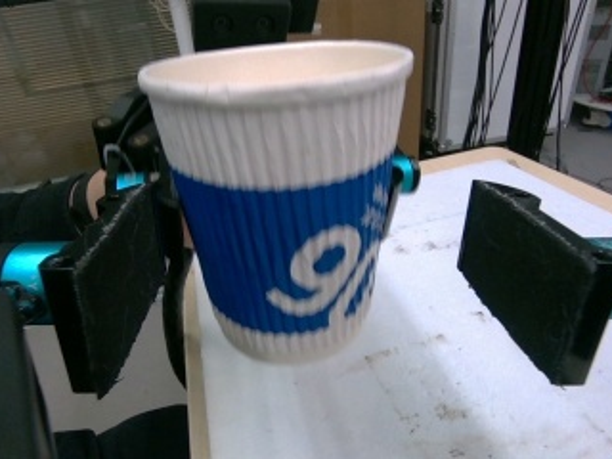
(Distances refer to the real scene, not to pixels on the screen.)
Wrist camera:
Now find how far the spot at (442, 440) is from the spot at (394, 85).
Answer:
27.8 cm
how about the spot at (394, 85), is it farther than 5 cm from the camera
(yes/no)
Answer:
yes
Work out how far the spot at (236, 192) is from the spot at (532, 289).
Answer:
6.7 cm
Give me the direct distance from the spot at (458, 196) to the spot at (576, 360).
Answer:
56.2 cm
